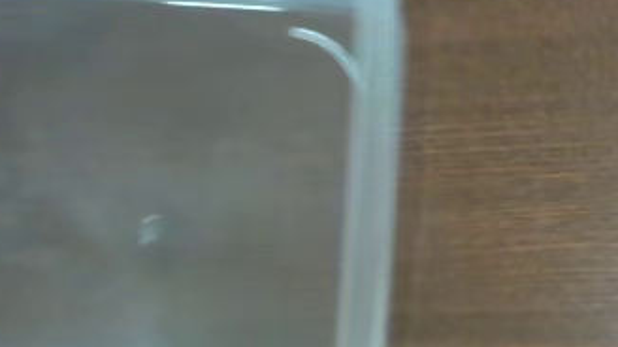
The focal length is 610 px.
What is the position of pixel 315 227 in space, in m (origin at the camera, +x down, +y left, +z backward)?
(0.019, -0.003, -0.214)

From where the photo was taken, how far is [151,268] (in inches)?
9.21

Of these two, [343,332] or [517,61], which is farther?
[343,332]

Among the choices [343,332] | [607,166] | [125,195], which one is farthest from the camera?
[125,195]

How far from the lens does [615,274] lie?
0.19 metres

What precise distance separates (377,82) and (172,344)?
0.406 feet

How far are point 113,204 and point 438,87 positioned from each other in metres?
0.13

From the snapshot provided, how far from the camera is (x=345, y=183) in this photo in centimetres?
21.0

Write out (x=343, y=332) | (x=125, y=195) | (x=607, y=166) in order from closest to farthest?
(x=607, y=166), (x=343, y=332), (x=125, y=195)

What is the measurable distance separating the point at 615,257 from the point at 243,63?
0.14 metres

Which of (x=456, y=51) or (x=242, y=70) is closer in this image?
(x=456, y=51)

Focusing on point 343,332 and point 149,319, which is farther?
point 149,319

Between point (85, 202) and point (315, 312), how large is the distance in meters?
0.10

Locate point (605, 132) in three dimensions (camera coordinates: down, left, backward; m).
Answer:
(-0.013, -0.094, -0.184)

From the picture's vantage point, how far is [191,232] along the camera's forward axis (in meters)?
0.23

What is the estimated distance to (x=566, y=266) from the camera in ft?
0.62

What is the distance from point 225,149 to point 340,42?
0.06 metres

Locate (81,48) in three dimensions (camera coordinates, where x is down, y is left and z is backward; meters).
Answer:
(-0.046, 0.083, -0.237)

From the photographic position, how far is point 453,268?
0.659 feet

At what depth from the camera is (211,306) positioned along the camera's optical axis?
0.23 metres

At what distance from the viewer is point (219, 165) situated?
22.3cm

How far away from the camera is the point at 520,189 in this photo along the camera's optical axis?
7.59 inches

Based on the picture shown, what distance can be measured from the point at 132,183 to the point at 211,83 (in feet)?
0.16
